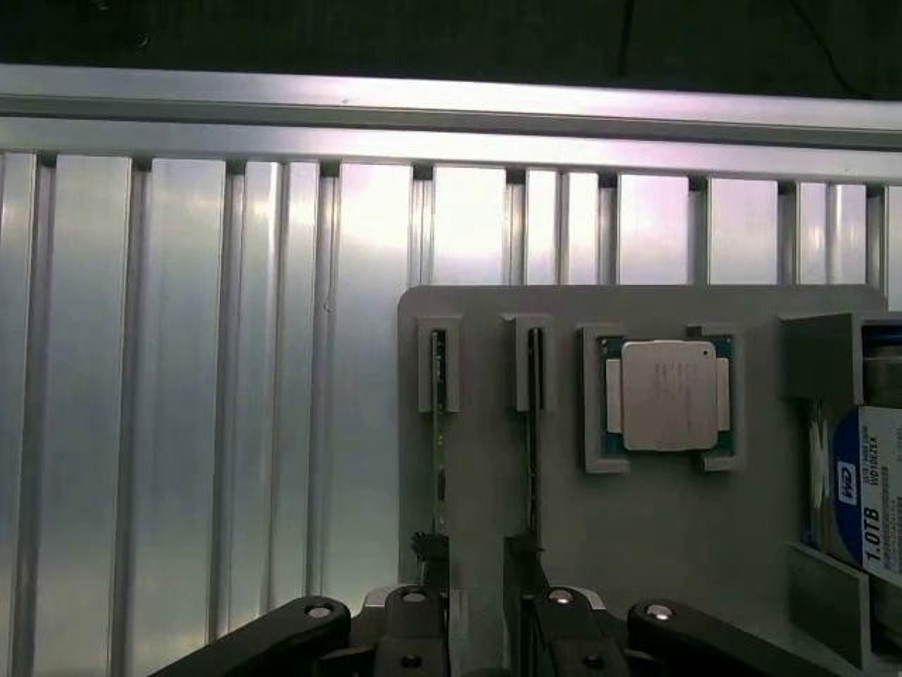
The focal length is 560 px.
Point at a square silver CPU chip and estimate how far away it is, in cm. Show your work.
Position in the image: (665, 398)
Endpoints: (670, 340), (670, 450)
Size in pixels = 450 - 340 = 110 px
Real size ≈ 4.3 cm
Depth = focal length × real size / size in pixels = 560 × 4.3 / 110 = 21.9 cm
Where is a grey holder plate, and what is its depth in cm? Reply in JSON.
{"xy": [634, 563], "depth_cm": 22.6}
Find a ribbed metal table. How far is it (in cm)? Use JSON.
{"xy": [183, 395], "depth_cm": 23.0}
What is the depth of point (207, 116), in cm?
23.6
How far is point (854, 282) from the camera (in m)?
0.240
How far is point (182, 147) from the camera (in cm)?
23.3
